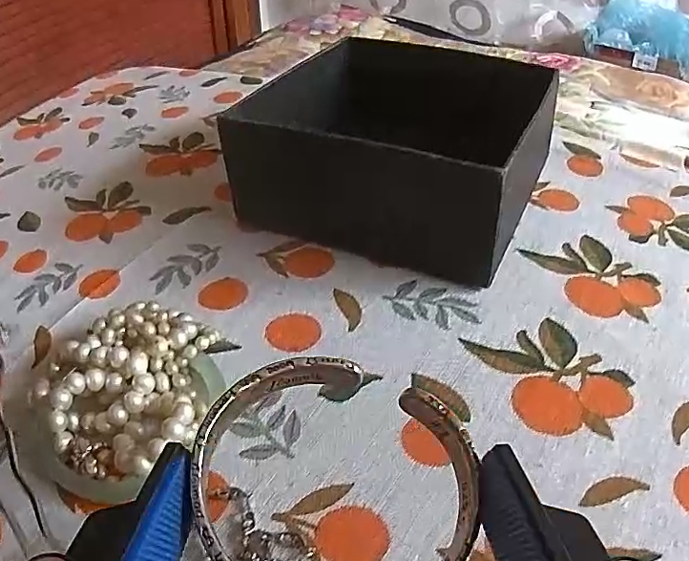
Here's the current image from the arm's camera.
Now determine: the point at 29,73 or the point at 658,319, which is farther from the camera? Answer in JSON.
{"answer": "point at 29,73"}
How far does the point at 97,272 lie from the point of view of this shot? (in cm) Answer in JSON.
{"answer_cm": 25.9}
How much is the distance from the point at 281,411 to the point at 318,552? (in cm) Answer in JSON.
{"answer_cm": 5.4}
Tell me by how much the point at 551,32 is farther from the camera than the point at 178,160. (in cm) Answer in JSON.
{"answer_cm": 153.2}
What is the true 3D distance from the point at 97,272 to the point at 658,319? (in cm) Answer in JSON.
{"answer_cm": 25.0}
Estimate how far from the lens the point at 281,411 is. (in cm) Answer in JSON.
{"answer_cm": 19.5}
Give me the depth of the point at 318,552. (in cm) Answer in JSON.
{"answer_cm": 15.5}
